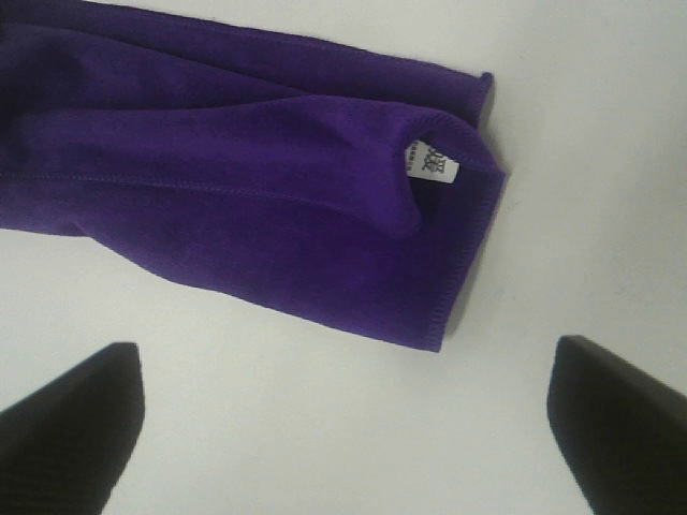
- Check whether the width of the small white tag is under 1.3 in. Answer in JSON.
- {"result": true}
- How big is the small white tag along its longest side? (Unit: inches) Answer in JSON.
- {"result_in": 1.0}
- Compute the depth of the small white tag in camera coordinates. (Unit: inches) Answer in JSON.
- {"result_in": 10.0}
